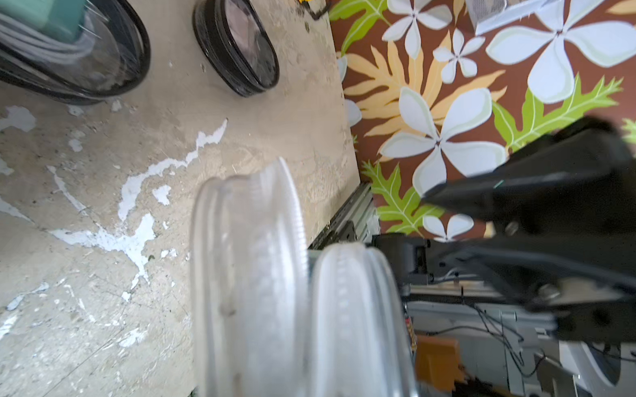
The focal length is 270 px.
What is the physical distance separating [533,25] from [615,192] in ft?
1.87

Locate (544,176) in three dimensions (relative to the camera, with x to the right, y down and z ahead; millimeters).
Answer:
(102, -10, 126)

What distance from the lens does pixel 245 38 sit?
0.28 m

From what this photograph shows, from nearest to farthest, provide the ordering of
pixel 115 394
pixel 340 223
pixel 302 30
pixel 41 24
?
pixel 41 24
pixel 115 394
pixel 302 30
pixel 340 223

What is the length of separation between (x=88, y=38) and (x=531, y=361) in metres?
0.99

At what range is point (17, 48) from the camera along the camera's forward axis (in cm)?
13.4

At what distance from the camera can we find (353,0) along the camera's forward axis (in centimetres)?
63.0

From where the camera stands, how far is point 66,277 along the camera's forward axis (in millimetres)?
162

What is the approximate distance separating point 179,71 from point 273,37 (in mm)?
196

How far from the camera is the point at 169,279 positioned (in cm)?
22.1

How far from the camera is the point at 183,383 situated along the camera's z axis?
0.23 meters

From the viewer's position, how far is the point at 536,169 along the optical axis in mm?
128

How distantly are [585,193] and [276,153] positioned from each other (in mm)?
304

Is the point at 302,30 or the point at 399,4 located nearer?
the point at 302,30

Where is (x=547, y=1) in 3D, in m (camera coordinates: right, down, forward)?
(0.415, -0.336, 0.488)

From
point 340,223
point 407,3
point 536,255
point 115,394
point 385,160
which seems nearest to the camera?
point 536,255

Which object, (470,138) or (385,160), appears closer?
(470,138)

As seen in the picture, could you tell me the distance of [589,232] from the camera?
139 millimetres

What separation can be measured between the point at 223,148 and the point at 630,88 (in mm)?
705

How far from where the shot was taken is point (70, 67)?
0.516ft

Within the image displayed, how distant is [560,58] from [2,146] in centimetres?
76.7

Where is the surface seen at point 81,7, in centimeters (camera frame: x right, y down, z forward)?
(-13.9, -10.5, 14.8)

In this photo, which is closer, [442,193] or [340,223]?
[442,193]
